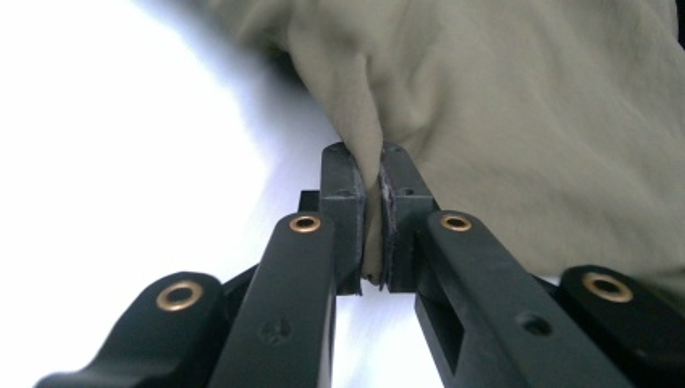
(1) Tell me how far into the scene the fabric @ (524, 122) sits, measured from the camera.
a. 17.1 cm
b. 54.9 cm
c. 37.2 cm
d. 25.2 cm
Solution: a. 17.1 cm
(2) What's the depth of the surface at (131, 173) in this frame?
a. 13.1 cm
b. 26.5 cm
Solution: a. 13.1 cm
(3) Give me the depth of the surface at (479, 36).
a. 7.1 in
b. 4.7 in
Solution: a. 7.1 in
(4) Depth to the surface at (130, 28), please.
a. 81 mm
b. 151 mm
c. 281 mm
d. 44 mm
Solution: b. 151 mm
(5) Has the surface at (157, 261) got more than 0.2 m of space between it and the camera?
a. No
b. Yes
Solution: a. No
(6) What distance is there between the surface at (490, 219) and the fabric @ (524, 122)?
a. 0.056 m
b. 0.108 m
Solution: a. 0.056 m
